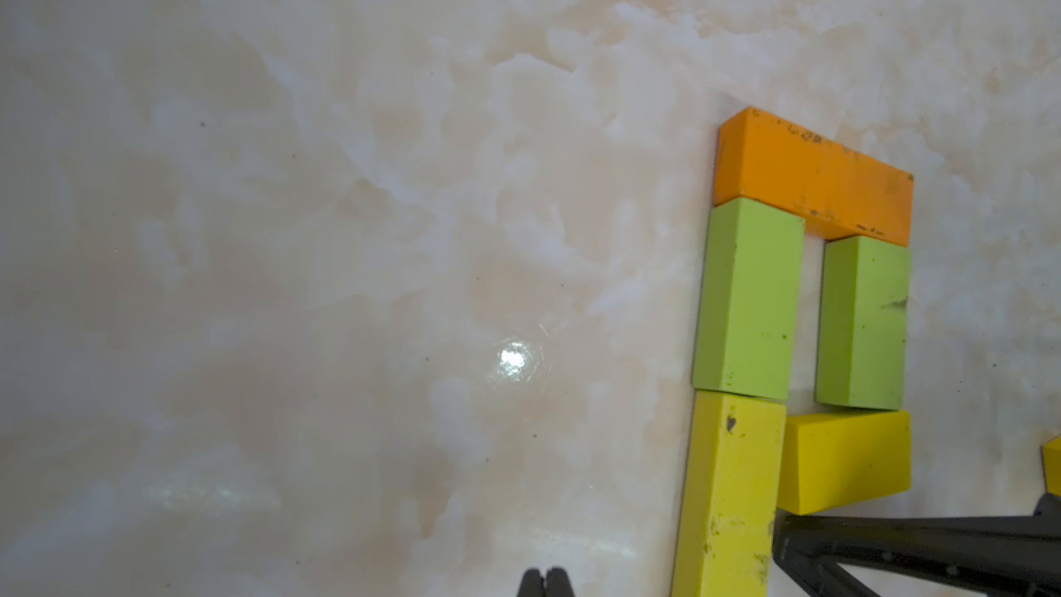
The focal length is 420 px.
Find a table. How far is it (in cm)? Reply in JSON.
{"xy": [276, 314], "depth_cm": 10.6}
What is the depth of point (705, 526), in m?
0.135
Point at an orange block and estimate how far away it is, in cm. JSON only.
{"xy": [811, 178], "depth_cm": 14.8}
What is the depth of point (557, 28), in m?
0.131
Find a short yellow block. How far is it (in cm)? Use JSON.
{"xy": [847, 462], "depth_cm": 15.4}
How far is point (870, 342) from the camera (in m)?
0.158
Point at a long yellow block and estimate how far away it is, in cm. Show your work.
Location: (726, 543)
Endpoints: (677, 540), (770, 550)
Apparent size = √((770 - 677)² + (550 - 540)²) = 94 px
True size ≈ 3.2 cm
Depth = focal length × true size / apparent size = 420 × 3.2 / 94 = 14.3 cm
